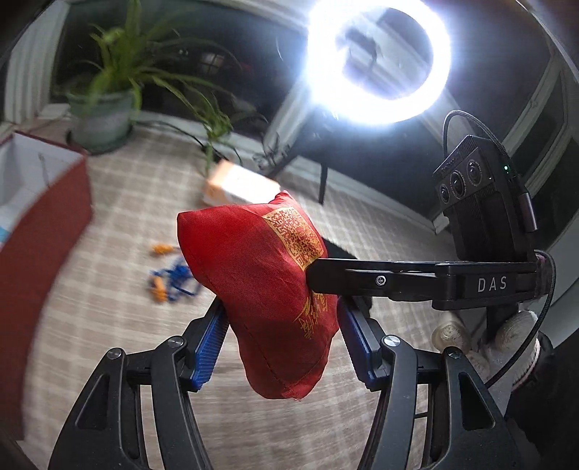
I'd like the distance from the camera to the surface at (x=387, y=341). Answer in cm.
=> Its depth is about 7.1 cm.
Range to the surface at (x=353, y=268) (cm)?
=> Close to 9.6 cm.
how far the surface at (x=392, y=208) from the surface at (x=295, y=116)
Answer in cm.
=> Close to 49.9 cm.
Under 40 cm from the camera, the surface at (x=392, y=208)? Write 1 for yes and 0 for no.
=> 0
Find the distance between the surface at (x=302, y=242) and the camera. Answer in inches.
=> Estimated at 4.5 in.
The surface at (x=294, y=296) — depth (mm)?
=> Estimated at 100 mm.
